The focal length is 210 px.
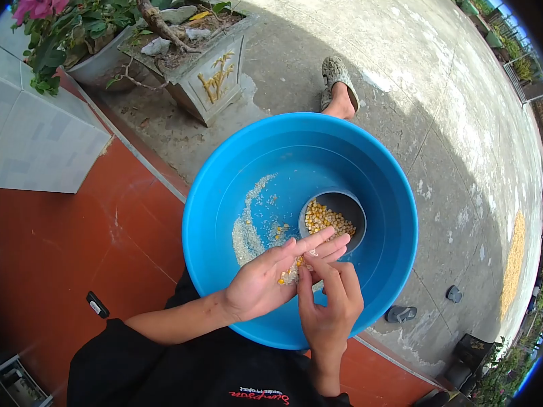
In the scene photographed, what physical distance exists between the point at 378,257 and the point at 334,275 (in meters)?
0.18

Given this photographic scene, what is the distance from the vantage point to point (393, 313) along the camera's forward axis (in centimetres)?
88.2

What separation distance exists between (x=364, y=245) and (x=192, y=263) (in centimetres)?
34.0

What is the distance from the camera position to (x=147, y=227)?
20.73 inches

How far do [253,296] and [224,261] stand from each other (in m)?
0.17

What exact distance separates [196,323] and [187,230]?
14.8cm

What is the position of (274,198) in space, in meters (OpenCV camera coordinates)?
(0.007, -0.009, 0.440)

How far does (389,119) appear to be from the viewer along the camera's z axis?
0.92 m

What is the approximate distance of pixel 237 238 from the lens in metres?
0.43

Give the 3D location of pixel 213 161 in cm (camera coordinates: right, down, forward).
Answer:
(-8.9, -6.6, 31.4)

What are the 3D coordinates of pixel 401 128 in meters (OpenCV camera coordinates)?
(0.711, -0.407, 0.923)

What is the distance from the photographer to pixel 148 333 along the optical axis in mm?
249

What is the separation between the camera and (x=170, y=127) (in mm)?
808

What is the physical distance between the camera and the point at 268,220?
0.44m

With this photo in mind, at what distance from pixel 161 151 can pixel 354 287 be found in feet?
2.88

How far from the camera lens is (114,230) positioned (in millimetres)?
514

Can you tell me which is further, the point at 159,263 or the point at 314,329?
the point at 159,263

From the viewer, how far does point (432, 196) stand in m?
0.95

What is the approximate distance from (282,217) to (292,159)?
0.404ft
